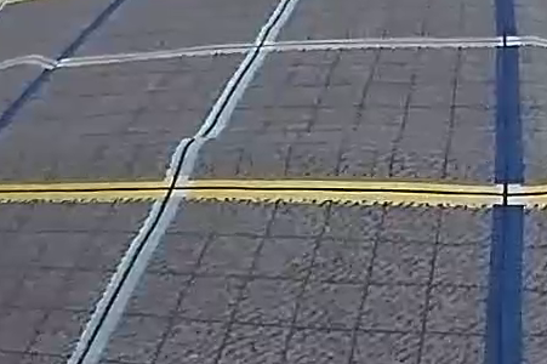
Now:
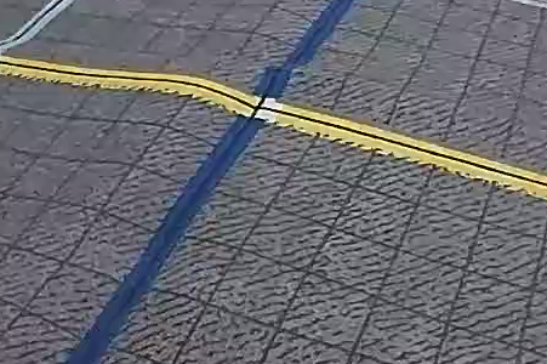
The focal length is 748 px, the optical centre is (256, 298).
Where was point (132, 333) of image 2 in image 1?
out of view
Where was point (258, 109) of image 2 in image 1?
out of view
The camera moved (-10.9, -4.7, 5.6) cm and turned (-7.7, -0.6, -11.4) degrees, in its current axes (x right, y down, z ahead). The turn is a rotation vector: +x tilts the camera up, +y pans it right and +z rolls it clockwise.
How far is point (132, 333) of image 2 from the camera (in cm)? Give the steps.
Match in image 1: out of view, so can't triangulate
Estimated depth ≈ 15.9 cm
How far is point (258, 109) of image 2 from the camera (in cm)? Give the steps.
Match in image 1: out of view, so can't triangulate
Estimated depth ≈ 20.8 cm
